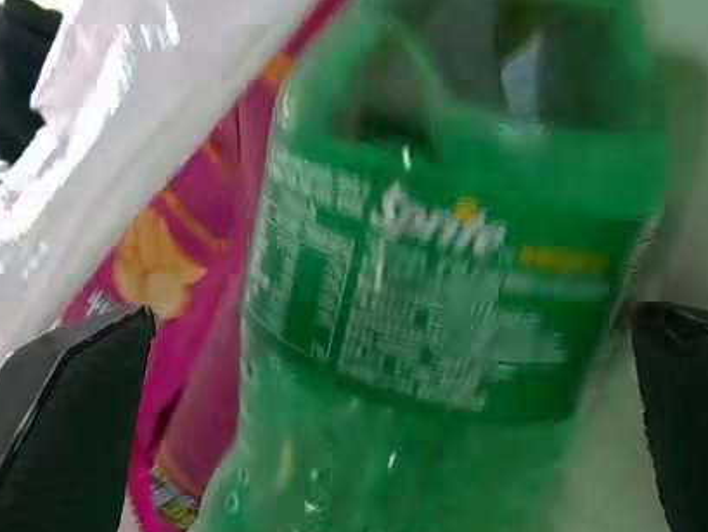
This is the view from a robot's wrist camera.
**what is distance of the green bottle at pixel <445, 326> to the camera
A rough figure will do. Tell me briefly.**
3 inches.

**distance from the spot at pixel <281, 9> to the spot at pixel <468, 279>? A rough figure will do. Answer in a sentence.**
My estimate is 4 inches.

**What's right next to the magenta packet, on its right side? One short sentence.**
A Sprite bottle is right next to the magenta packet.

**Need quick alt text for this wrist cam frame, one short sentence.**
Blurry close-up of a soda bottle and a snack packet between dark gripper fingers.

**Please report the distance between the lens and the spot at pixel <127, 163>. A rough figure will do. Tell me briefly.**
Looks like 7 inches.

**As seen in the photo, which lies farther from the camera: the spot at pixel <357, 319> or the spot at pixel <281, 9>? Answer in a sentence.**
The farther one is the spot at pixel <281, 9>.

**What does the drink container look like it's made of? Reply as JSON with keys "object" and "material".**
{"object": "drink bottle", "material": "clear tinted plastic"}

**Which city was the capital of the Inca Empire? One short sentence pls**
Cusco was the capital of the Inca Empire.

